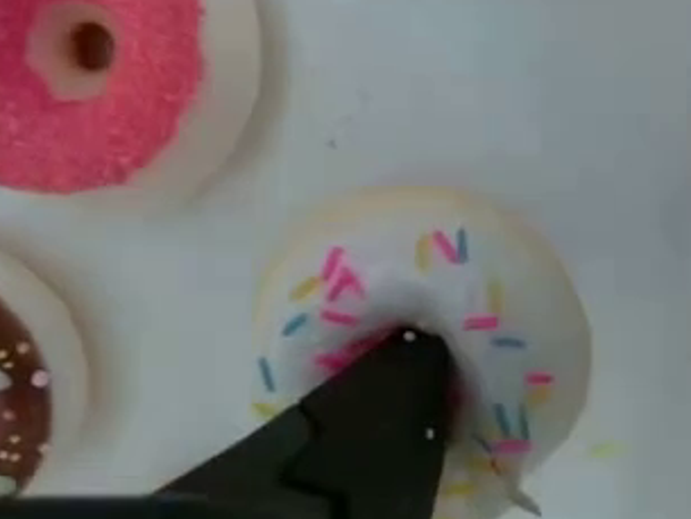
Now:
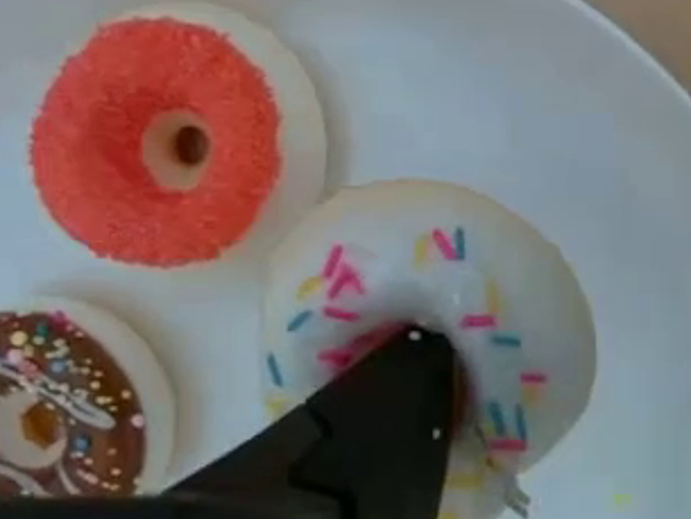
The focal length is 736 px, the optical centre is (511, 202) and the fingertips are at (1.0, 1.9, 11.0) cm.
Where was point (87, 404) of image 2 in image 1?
out of view
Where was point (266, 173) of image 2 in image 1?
[186, 77]
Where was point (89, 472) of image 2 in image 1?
out of view
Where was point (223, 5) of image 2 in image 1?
out of view
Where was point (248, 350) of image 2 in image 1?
[173, 289]
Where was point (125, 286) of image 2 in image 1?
[18, 219]
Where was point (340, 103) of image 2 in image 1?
out of view
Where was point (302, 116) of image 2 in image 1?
[229, 9]
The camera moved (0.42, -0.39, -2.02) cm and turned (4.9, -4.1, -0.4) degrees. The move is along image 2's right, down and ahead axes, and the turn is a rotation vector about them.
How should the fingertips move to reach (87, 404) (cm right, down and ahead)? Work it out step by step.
In image 1: out of view, so can't triangulate
Depth: about 13.1 cm
Right of the camera = (x - centre x) * depth / focal length = (87 - 511) * 13.1 / 736 = -7.5 cm
Down from the camera = (y - centre y) * depth / focal length = (404 - 202) * 13.1 / 736 = 3.6 cm
Offset = (right, down, depth) - fingertips = (-7.5, 3.6, 13.1) - (1.0, 1.9, 11.0) = (-8.5, 1.7, 2.1) cm
If I closed now, would that point be between the fingertips? no
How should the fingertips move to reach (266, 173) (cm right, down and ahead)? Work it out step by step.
In image 1: (186, 77)
Lens distortion: small
Corrected for the turn = (186, 77) rotated by (-4.9, 4.1, 0.4) degrees = (251, 142)
Shift in y = 142 - 173 = -31 px
Pixels from centre = 142 - 202 = -60 px
Depth = (focal length * move down - pixels from centre * move ahead) / shift = (736 * (-0.39) - (-60) * (-2.02)) / (-31) = (-287.04 - 121.2) / (-31) = -408.24 / (-31) = 13.2 cm
Right of the camera = (x - centre x) * depth / focal length = (266 - 511) * 13.2 / 736 = -4.4 cm
Down from the camera = (y - centre y) * depth / focal length = (173 - 202) * 13.2 / 736 = -0.5 cm
Offset = (right, down, depth) - fingertips = (-4.4, -0.5, 13.2) - (1.0, 1.9, 11.0) = (-5.4, -2.4, 2.2) cm
If I closed now, would that point be between the fingertips? no
